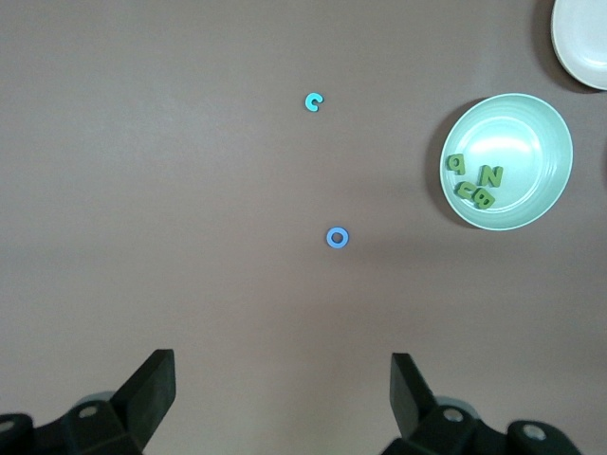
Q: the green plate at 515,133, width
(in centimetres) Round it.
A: 19 centimetres
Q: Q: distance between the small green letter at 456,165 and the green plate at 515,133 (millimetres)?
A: 101 millimetres
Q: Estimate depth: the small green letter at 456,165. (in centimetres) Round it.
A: 54 centimetres
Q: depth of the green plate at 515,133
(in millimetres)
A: 544 millimetres
